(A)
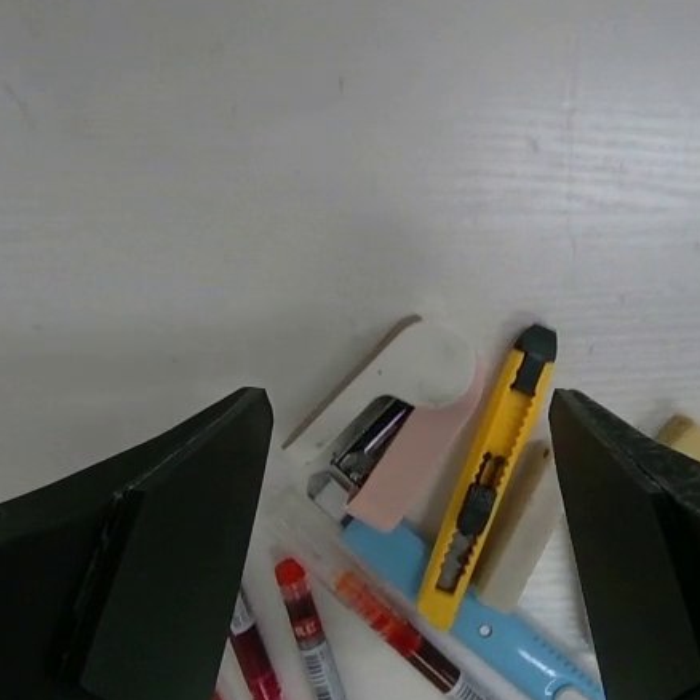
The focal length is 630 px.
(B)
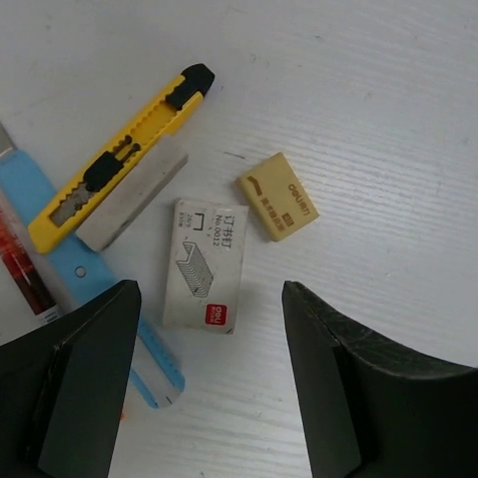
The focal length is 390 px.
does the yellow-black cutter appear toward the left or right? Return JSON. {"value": "left"}
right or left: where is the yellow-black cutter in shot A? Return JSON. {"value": "right"}
